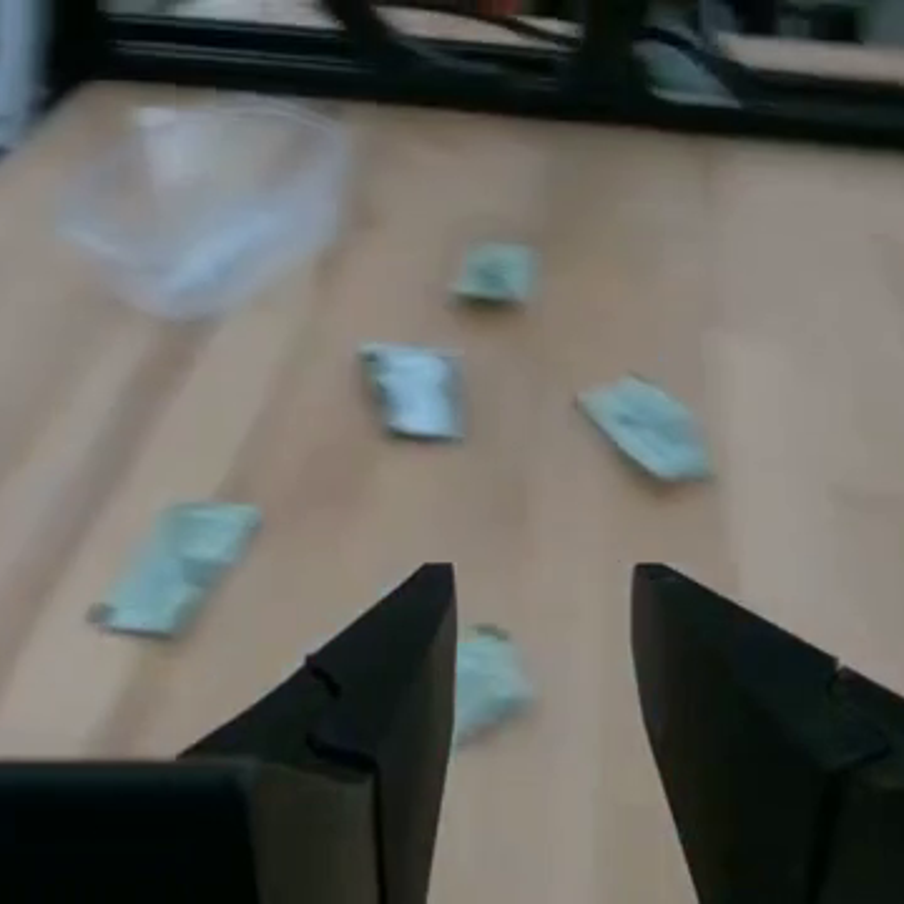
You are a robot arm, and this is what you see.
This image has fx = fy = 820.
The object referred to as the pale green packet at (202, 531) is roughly 2 inches long.
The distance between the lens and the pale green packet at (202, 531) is 12 inches.
